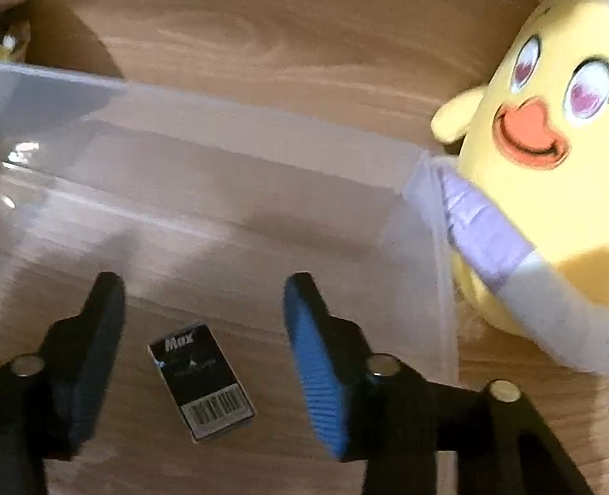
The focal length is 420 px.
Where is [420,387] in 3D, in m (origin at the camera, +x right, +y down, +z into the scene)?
(0.024, 0.028, 0.079)

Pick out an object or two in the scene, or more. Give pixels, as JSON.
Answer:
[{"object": "clear plastic bin", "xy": [86, 82]}]

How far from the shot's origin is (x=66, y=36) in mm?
240

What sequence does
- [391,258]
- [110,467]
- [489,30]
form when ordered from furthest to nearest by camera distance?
[489,30], [391,258], [110,467]

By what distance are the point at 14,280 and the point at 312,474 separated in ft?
0.54

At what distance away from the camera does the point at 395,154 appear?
181 millimetres

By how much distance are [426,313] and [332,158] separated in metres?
0.08

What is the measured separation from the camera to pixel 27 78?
0.519 feet

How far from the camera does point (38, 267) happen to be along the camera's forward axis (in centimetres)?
18.1

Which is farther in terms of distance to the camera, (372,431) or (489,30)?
(489,30)

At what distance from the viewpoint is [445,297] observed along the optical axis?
136 mm

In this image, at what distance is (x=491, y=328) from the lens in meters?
0.23

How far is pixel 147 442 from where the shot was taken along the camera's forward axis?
0.496ft

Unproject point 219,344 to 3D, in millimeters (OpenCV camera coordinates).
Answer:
(-37, 44, 186)

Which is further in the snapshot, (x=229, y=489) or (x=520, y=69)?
(x=520, y=69)

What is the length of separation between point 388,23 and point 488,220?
0.14m

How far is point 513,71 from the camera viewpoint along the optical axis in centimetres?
17.9

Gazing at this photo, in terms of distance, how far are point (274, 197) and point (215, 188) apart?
3.0cm
